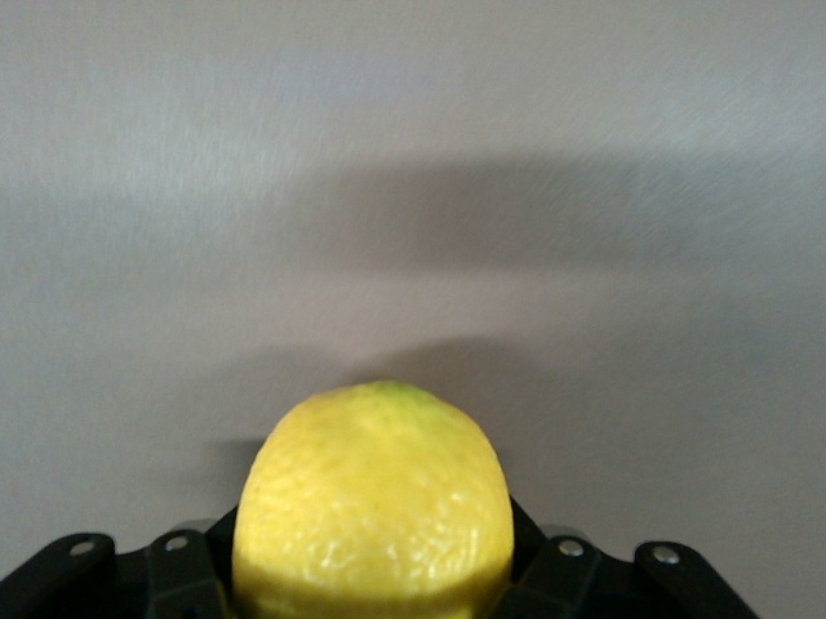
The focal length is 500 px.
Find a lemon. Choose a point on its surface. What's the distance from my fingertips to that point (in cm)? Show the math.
Where the fingertips would meet: at (385, 504), depth ≈ 16.4 cm
Lemon: at (374, 508), depth ≈ 10.2 cm
Ahead = object depth − fingertip depth = 10.2 − 16.4 = -6.2 cm
Right of the fingertips ≈ 0.2 cm
Down from the fingertips ≈ -2.3 cm
Straight-line distance = √(ahead² + right² + down²) = √((-6.2)² + 0.2² + (-2.3)²) = 6.6 cm
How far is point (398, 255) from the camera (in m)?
0.146
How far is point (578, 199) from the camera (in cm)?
14.3
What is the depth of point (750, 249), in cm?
14.8
